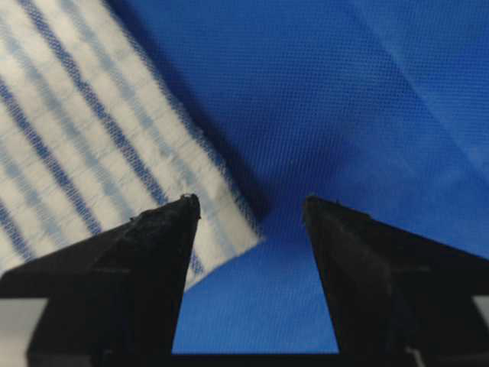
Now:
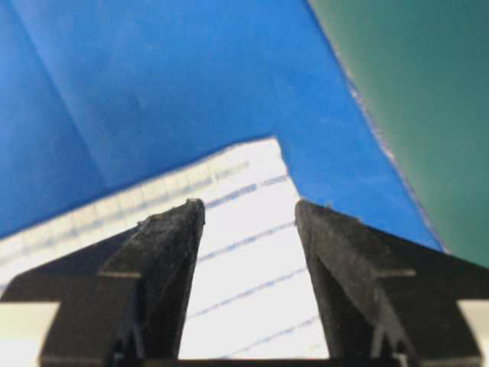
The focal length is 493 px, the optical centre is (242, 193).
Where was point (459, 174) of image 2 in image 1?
out of view
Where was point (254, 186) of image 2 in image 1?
out of view
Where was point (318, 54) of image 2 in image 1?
out of view
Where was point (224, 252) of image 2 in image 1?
out of view
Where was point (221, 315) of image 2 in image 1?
out of view
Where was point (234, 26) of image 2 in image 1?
out of view
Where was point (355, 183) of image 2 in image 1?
out of view
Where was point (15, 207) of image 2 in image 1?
out of view
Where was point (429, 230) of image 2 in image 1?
out of view
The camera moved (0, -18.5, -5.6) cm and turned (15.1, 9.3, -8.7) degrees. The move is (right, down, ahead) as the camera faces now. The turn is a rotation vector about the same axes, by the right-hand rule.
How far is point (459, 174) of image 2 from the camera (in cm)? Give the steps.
Same point in image 1: out of view, so can't triangulate
Depth by eye ≈ 28.1 cm
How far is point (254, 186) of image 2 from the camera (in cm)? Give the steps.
Same point in image 1: out of view, so can't triangulate
Depth by eye ≈ 29.3 cm
